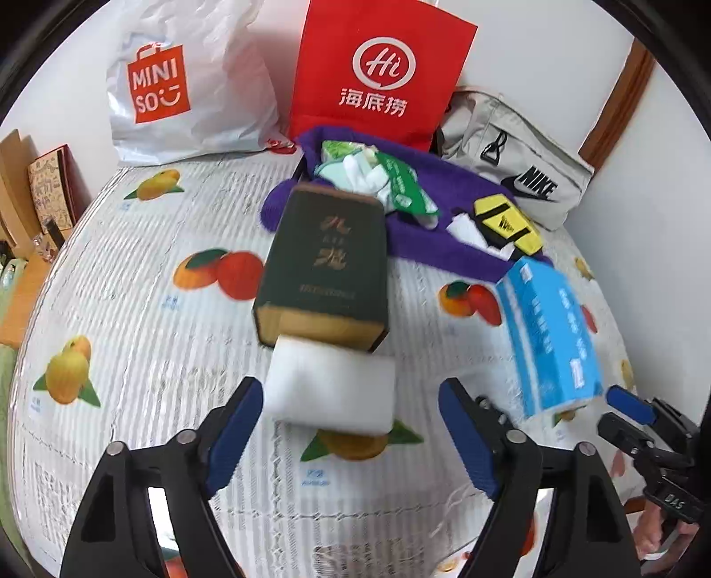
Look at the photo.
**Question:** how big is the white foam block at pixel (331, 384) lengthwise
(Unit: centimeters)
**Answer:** about 8.1 cm

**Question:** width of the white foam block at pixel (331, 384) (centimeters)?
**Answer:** about 5.3 cm

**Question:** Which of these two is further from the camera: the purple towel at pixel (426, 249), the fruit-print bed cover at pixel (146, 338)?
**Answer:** the purple towel

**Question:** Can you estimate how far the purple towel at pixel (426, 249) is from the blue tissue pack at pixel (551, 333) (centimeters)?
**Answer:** about 14.7 cm

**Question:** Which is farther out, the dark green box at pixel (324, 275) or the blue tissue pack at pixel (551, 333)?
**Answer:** the blue tissue pack

